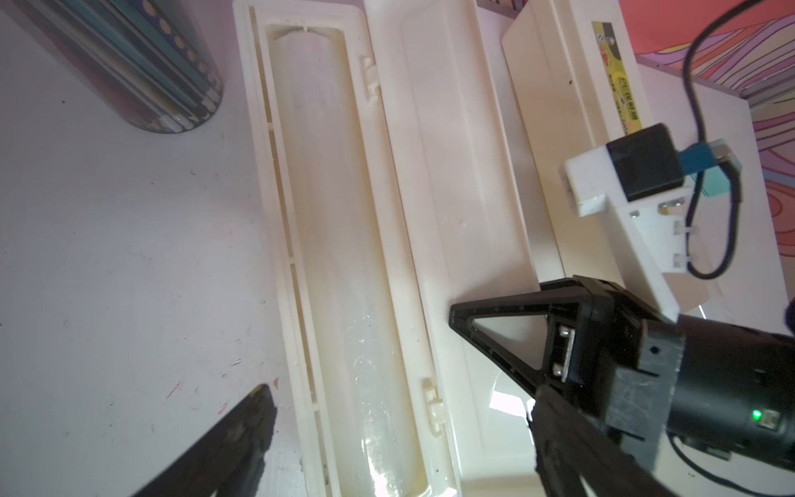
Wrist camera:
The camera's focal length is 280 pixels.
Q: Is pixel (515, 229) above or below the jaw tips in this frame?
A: above
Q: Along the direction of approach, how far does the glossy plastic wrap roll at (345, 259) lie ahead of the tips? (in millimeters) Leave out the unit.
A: 109
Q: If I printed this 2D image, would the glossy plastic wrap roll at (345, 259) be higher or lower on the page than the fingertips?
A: higher
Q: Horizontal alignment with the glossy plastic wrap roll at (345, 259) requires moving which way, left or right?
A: left
